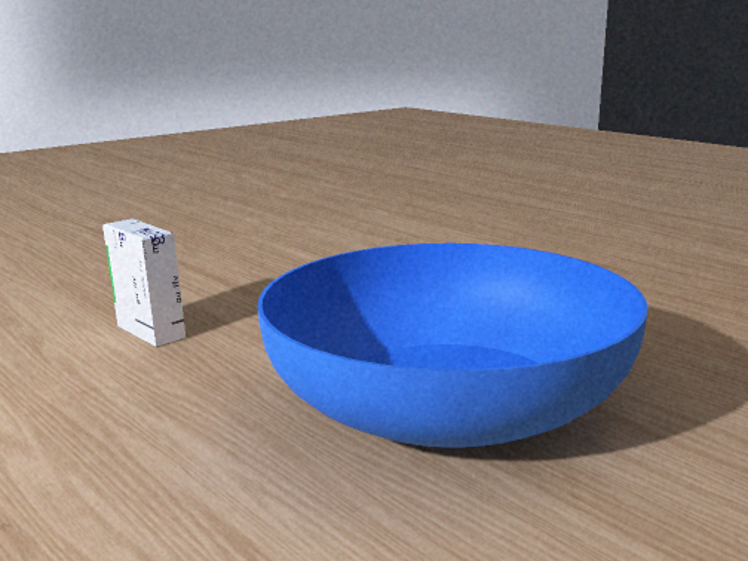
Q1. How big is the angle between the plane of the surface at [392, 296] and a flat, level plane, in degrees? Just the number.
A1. 60

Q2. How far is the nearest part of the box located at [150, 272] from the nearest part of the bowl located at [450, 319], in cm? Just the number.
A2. 6.6

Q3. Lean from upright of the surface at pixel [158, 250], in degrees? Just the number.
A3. 0

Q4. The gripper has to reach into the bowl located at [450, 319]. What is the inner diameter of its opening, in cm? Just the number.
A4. 13.4

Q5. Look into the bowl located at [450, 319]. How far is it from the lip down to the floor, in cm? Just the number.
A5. 3.8

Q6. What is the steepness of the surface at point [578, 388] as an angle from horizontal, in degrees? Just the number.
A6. 80

